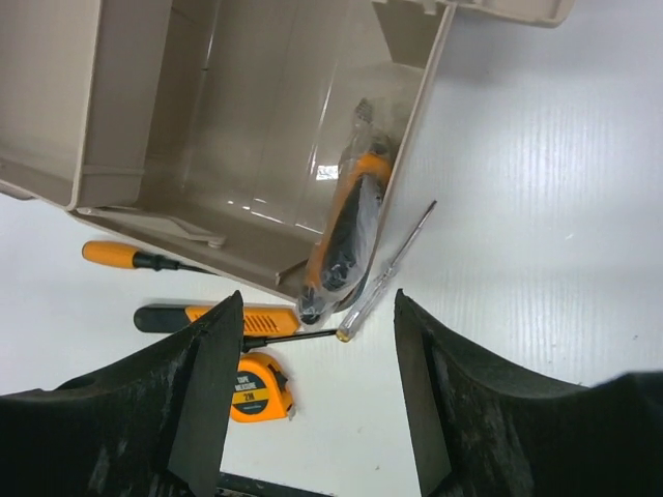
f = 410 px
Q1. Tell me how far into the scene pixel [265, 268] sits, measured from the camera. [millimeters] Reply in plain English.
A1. Relative to the camera, pixel [265, 268] sits at a depth of 243 mm.

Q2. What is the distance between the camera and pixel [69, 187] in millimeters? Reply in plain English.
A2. In camera coordinates, pixel [69, 187] has a depth of 219 mm.

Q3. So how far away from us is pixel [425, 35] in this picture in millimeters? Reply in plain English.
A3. The camera is separated from pixel [425, 35] by 224 mm.

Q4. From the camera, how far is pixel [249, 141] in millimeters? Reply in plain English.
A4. Looking through the camera, pixel [249, 141] is about 339 mm away.

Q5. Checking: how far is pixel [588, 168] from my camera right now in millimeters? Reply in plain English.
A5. Pixel [588, 168] has a depth from the camera of 273 mm.

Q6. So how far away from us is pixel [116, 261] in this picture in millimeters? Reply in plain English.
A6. As far as I can tell, pixel [116, 261] is 371 mm from the camera.

